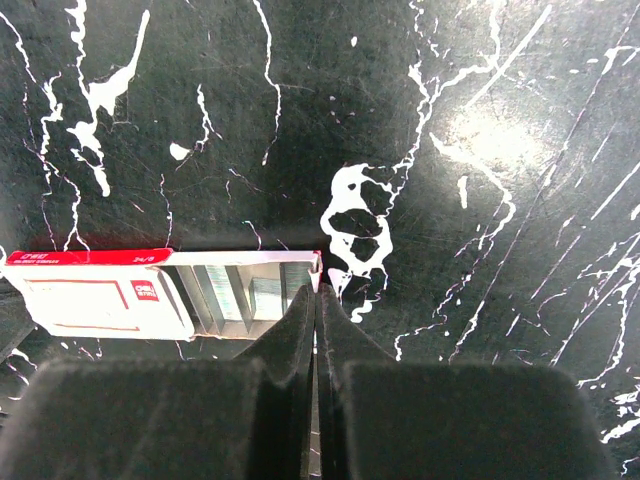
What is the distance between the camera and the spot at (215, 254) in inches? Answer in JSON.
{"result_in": 5.6}

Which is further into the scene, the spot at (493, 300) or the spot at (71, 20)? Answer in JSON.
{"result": "spot at (493, 300)"}

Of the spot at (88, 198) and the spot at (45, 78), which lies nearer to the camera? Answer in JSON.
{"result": "spot at (45, 78)"}

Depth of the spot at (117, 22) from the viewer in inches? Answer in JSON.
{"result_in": 4.2}

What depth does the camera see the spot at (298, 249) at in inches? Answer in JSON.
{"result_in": 5.6}

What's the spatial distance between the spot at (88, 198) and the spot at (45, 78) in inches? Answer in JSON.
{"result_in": 1.6}

